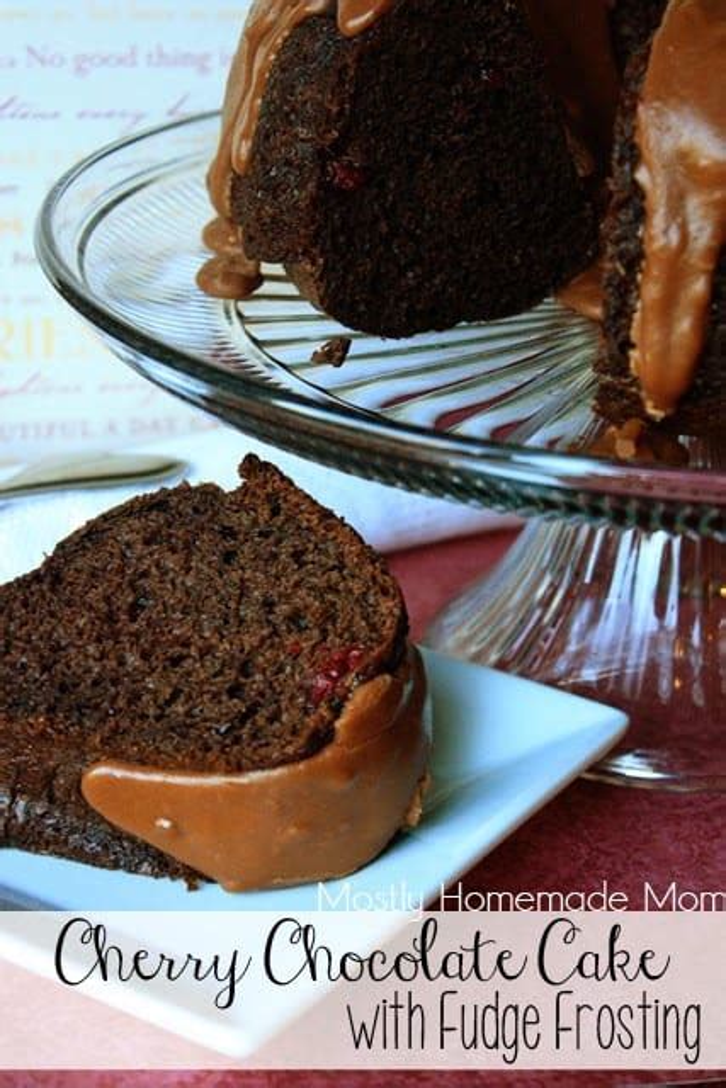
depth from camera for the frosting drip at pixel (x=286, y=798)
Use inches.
24.3

